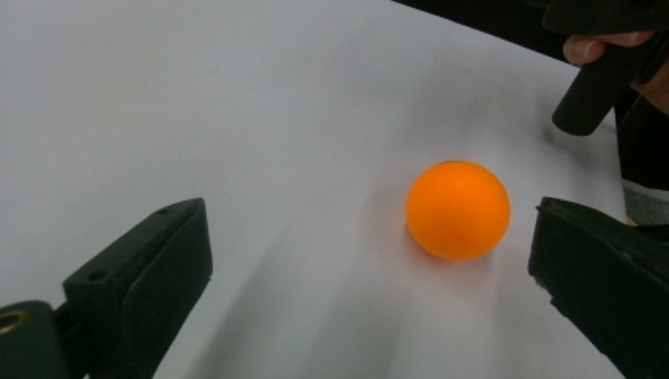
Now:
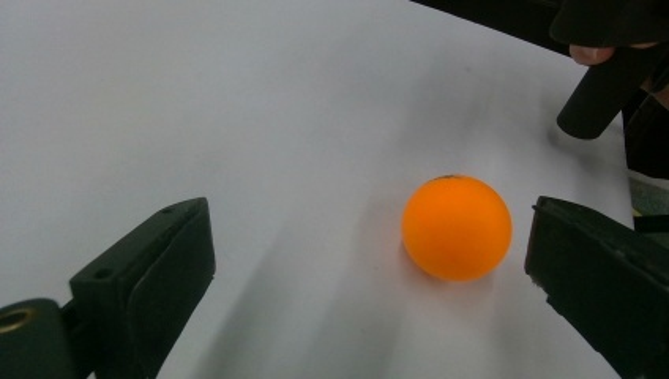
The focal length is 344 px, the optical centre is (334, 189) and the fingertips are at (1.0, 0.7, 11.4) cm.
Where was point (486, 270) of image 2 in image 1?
[487, 249]
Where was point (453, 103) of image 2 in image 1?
[453, 102]
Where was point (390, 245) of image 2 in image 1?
[394, 229]
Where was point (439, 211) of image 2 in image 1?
[442, 192]
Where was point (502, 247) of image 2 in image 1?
[501, 226]
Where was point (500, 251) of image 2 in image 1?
[500, 231]
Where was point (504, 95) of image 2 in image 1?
[501, 96]
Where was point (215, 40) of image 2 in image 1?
[222, 40]
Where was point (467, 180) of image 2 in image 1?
[467, 164]
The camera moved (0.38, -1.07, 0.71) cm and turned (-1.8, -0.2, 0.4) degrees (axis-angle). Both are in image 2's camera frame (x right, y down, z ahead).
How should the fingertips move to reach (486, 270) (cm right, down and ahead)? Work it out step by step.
In image 1: (487, 249)
Lens distortion: small
Without the rotation = (487, 249) rotated by (1.8, 0.2, -0.4) degrees = (488, 237)
Shift in y = 237 - 270 = -33 px
Pixels from centre = 237 - 189 = 48 px
Depth = (focal length * move down - pixels from centre * move ahead) / shift = (344 * (-1.07) - 48 * 0.71) / (-33) = (-368.08 - 34.08) / (-33) = -402.16 / (-33) = 12.2 cm
Right of the camera = (x - centre x) * depth / focal length = (486 - 334) * 12.2 / 344 = 5.4 cm
Down from the camera = (y - centre y) * depth / focal length = (270 - 189) * 12.2 / 344 = 2.9 cm
Offset = (right, down, depth) - fingertips = (5.4, 2.9, 12.2) - (1.0, 0.7, 11.4) = (4.4, 2.2, 0.8) cm
If I closed now, would that point be between the fingertips? no
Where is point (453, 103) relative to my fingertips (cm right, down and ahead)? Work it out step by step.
In image 1: (453, 102)
Lens distortion: small
Without the rotation = (453, 102) rotated by (1.8, 0.2, -0.4) degrees = (455, 89)
Shift in y = 89 - 103 = -14 px
Pixels from centre = 89 - 189 = -100 px
Depth = (focal length * move down - pixels from centre * move ahead) / shift = (344 * (-1.07) - (-100) * 0.71) / (-14) = (-368.08 - (-71)) / (-14) = -297.08 / (-14) = 21.2 cm
Right of the camera = (x - centre x) * depth / focal length = (453 - 334) * 21.2 / 344 = 7.3 cm
Down from the camera = (y - centre y) * depth / focal length = (103 - 189) * 21.2 / 344 = -5.3 cm
Offset = (right, down, depth) - fingertips = (7.3, -5.3, 21.2) - (1.0, 0.7, 11.4) = (6.3, -6.0, 9.8) cm
If I closed now, would that point be between the fingertips? no
